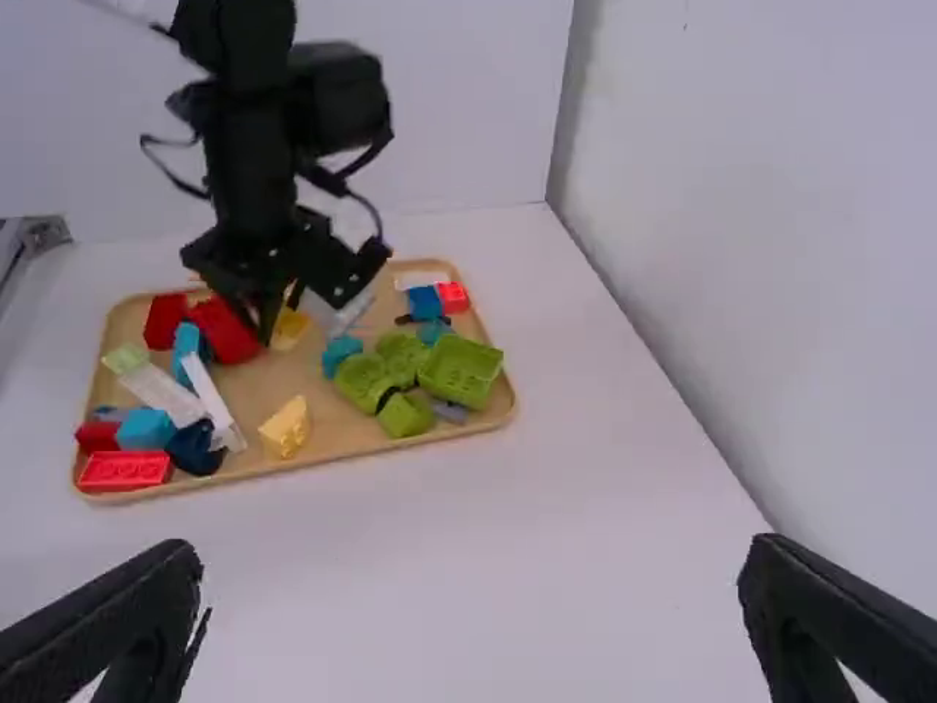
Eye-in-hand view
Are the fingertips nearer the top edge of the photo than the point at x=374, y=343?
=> No.
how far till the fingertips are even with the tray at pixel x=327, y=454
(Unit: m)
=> Roughly 0.333 meters.
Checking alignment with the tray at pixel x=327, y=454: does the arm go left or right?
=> Hmm, left.
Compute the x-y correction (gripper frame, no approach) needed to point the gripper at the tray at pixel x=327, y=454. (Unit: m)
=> Go 0.124 meters to the left and 0.214 meters down.
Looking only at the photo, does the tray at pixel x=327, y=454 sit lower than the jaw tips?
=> No.
